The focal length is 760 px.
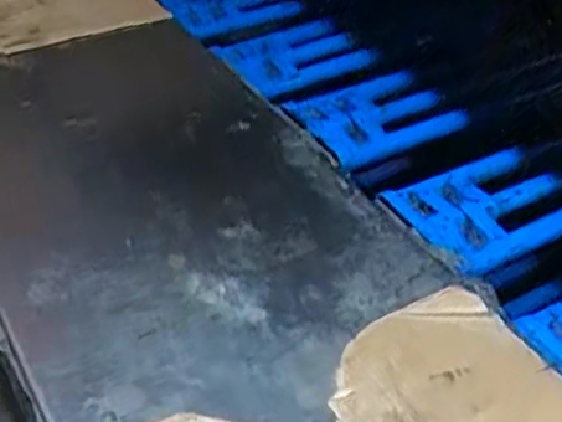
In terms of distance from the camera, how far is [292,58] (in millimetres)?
741

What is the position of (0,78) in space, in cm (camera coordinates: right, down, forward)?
(-23.6, -11.1, 64.7)

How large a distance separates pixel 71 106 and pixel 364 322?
421mm

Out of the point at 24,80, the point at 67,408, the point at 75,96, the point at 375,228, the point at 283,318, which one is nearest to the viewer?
the point at 67,408

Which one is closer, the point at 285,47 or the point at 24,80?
the point at 24,80

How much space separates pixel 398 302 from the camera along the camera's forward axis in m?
0.442

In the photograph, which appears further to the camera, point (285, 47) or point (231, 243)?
point (285, 47)

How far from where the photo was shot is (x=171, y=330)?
0.418 m

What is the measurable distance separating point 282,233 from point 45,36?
12.47 inches

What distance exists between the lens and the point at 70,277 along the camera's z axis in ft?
1.480

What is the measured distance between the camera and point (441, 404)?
1.270 ft

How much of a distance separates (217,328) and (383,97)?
33.2 centimetres

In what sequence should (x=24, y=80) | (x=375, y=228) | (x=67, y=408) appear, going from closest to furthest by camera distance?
(x=67, y=408) < (x=375, y=228) < (x=24, y=80)

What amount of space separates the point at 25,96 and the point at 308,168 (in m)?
0.284

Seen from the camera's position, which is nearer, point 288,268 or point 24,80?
point 288,268

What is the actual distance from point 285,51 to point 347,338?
40.3 cm

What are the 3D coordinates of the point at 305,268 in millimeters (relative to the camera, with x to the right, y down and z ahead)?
(15, 35, 459)

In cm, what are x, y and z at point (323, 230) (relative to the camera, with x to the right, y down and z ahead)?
(2.7, 1.2, 48.6)

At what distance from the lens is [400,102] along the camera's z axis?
26.55 inches

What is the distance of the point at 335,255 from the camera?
1.535 ft

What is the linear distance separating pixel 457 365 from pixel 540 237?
17.4 cm

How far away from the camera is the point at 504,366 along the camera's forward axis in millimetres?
404

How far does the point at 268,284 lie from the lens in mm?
451
